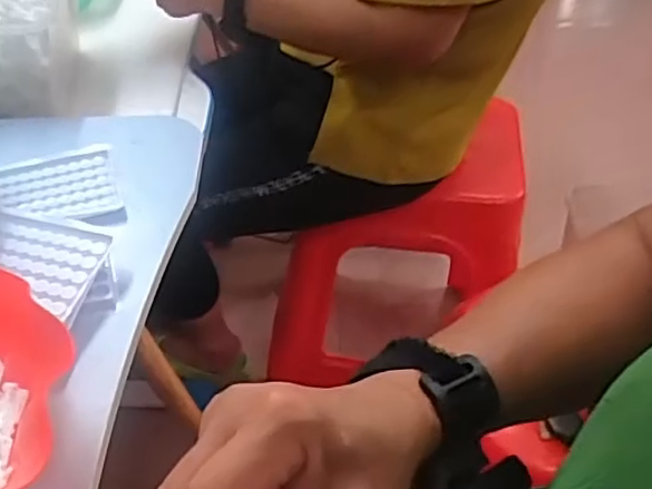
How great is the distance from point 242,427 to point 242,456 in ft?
0.04

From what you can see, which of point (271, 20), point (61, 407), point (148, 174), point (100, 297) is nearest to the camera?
point (61, 407)

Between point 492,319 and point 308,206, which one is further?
point 308,206

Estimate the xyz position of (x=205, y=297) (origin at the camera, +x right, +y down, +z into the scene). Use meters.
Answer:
(-0.201, 0.089, 1.149)

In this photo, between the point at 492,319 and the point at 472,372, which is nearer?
the point at 472,372

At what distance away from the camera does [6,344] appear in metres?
0.41

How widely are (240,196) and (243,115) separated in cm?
11.8

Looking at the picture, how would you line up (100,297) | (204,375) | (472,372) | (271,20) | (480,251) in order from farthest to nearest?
(204,375) > (480,251) > (271,20) > (100,297) > (472,372)

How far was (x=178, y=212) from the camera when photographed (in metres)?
0.57

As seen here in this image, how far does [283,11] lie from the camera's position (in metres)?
0.77

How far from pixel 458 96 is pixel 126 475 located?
0.82 m

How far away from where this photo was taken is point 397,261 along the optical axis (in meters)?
1.54

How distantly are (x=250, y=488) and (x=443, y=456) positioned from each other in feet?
0.36

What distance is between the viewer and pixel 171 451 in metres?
1.23

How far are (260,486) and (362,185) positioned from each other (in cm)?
69.8

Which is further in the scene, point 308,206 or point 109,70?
point 308,206

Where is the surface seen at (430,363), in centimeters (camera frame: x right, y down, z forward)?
(4.3, 5.3, 31.9)

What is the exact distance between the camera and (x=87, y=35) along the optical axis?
991mm

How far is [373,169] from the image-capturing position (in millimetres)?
903

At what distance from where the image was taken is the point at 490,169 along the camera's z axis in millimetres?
1175

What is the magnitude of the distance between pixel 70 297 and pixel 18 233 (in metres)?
0.08

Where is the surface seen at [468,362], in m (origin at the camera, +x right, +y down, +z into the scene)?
(0.060, 0.053, 0.328)

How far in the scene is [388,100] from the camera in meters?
0.85
